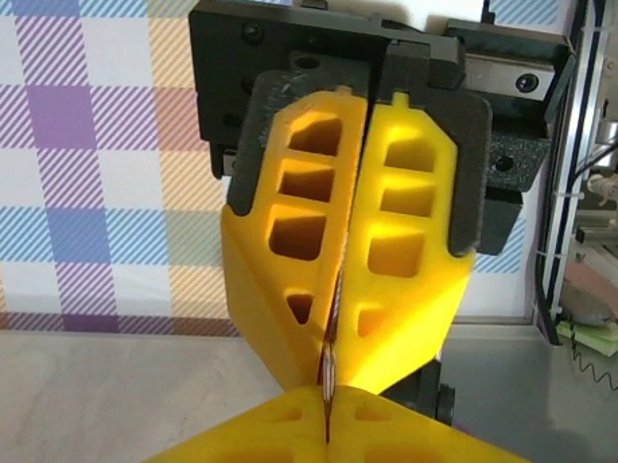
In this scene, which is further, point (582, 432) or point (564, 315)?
point (564, 315)

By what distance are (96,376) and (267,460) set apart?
67.3 centimetres

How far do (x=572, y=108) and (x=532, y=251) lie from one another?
0.698ft

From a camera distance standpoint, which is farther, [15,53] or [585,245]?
[585,245]

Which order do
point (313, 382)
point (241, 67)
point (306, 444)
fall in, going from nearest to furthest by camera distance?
point (306, 444), point (313, 382), point (241, 67)

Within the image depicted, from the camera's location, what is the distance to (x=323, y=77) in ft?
0.411

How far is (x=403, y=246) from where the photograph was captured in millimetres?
107

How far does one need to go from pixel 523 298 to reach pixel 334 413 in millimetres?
787

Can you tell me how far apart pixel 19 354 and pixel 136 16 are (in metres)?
0.476

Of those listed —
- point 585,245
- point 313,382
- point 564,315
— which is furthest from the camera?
point 585,245

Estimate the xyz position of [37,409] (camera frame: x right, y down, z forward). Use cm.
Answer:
(-31.1, 20.4, 61.3)

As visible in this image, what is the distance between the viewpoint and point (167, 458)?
6.9 centimetres

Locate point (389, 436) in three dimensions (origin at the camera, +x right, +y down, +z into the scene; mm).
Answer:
(11, 28, 73)

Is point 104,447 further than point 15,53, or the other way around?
point 15,53

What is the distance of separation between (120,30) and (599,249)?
0.989m

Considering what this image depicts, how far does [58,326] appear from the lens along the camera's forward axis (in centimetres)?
85.7

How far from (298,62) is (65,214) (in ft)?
2.456

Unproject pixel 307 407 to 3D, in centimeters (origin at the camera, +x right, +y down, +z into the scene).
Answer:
(0.0, 2.7, 8.3)

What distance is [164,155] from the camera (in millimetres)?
752

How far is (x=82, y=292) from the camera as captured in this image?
2.737ft

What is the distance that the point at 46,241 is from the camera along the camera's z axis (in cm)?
80.6

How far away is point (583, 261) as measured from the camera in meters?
1.021

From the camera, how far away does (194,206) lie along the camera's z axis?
2.547 feet
